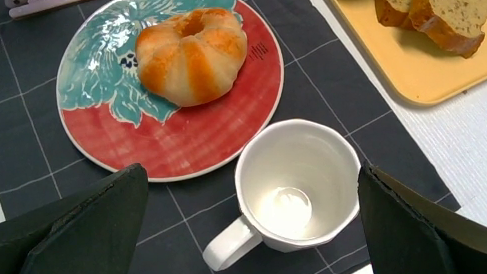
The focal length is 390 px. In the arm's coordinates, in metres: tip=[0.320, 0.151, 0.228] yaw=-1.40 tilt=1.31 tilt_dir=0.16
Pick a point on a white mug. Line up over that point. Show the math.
White mug: at (294, 185)
Where the gripper would land: (252, 226)
Offset right in the image ~ 0.034 m
Offset up in the image ~ 0.051 m
Image right, in the arm's axes = (cos(yaw), sin(yaw)) = (cos(-1.40), sin(-1.40)) = (0.170, -0.985)
Image up, in the arm's axes = (-sin(yaw), cos(yaw)) = (0.985, 0.170)
Move = offset right * image right + offset up * image up = 0.034 * (0.170, -0.985) + 0.051 * (0.985, 0.170) = (0.056, -0.025) m
Goal = tip + move = (0.320, 0.151) + (0.056, -0.025) = (0.376, 0.126) m
Distance to move = sqrt(0.056**2 + (-0.025)**2) = 0.061 m
Already lined up (within 0.02 m)? 0.061 >= 0.02, so no
